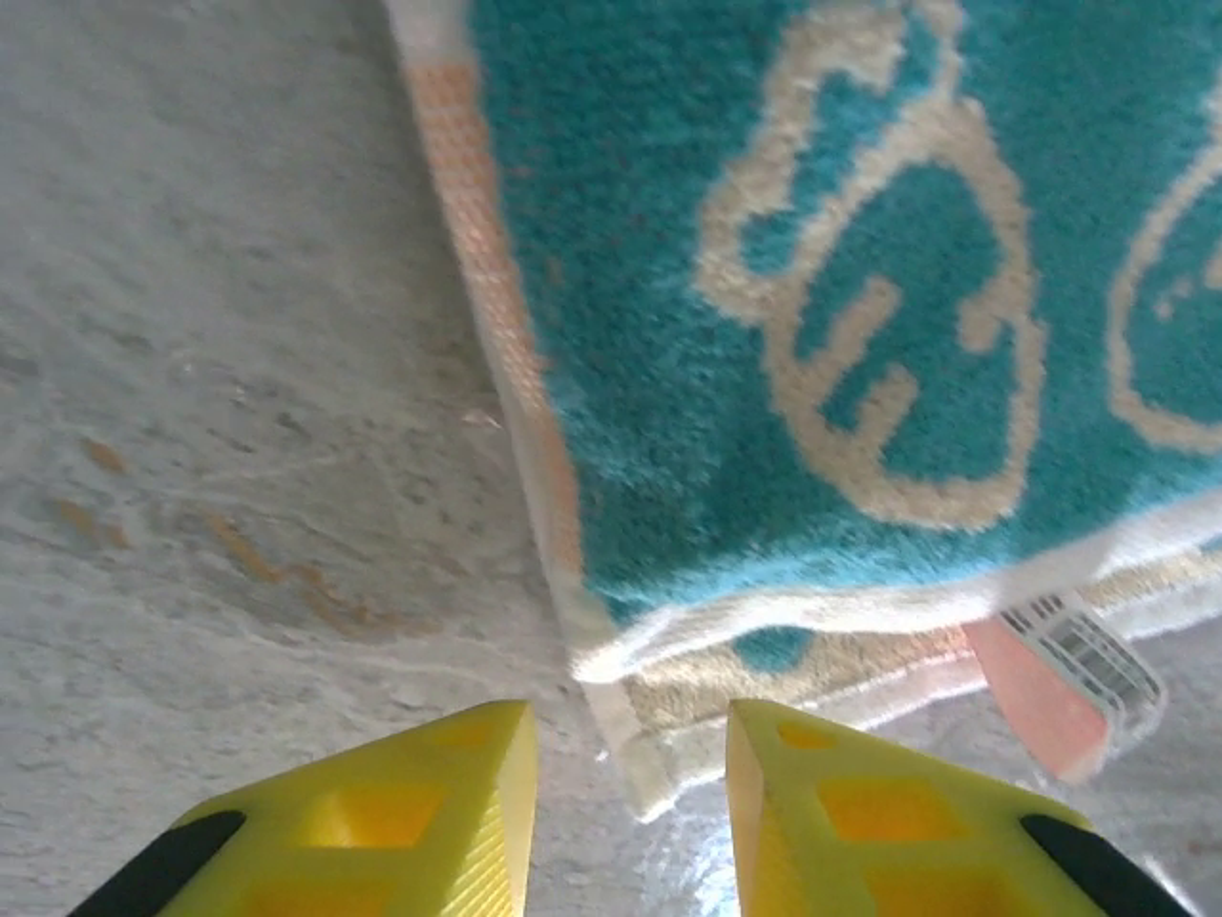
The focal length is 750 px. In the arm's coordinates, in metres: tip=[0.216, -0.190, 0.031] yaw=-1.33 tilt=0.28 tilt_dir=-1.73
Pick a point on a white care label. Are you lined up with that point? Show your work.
White care label: at (1093, 660)
Spot straight below the gripper: (604, 658)
Gap right in the picture: about 0.068 m
Gap up in the picture: about -0.002 m
Picture right, in the arm's axes = (cos(yaw), sin(yaw)) = (cos(-1.33), sin(-1.33)) = (0.238, -0.971)
Picture up, in the arm's axes = (-sin(yaw), cos(yaw)) = (0.971, 0.238)
Move = gap right * picture right + gap up * picture up = 0.068 * (0.238, -0.971) + (-0.002) * (0.971, 0.238) = (0.014, -0.067) m
Goal = tip + move = (0.216, -0.190) + (0.014, -0.067) = (0.230, -0.257) m
Length of the move = sqrt(0.014^2 + (-0.067)^2) = 0.068 m
Lined up (within 0.02 m)? 0.068 >= 0.02, so no
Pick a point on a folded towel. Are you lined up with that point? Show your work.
Folded towel: at (823, 285)
Spot straight below the gripper: (604, 658)
Gap right in the picture: about 0.027 m
Gap up in the picture: about 0.051 m
Picture right, in the arm's axes = (cos(yaw), sin(yaw)) = (cos(-1.33), sin(-1.33)) = (0.238, -0.971)
Picture up, in the arm's axes = (-sin(yaw), cos(yaw)) = (0.971, 0.238)
Move = gap right * picture right + gap up * picture up = 0.027 * (0.238, -0.971) + 0.051 * (0.971, 0.238) = (0.056, -0.014) m
Goal = tip + move = (0.216, -0.190) + (0.056, -0.014) = (0.272, -0.204) m
Length of the move = sqrt(0.056^2 + (-0.014)^2) = 0.058 m
Lined up (within 0.02 m)? 0.058 >= 0.02, so no
